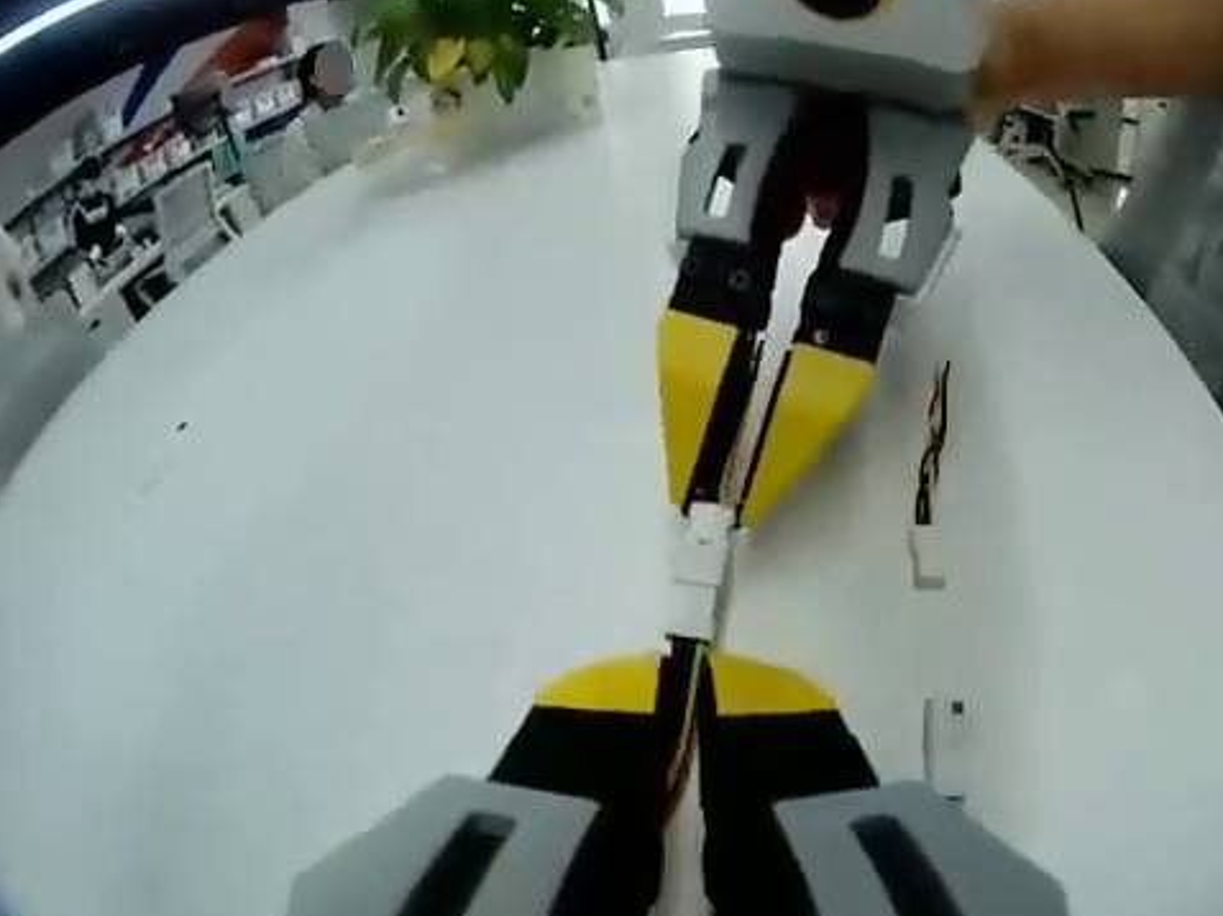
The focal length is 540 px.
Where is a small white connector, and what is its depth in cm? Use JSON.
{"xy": [699, 579], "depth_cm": 13.4}
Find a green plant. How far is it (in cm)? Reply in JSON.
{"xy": [454, 21], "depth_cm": 47.5}
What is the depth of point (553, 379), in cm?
22.4
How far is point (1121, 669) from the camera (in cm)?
9.8
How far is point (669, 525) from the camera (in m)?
0.160
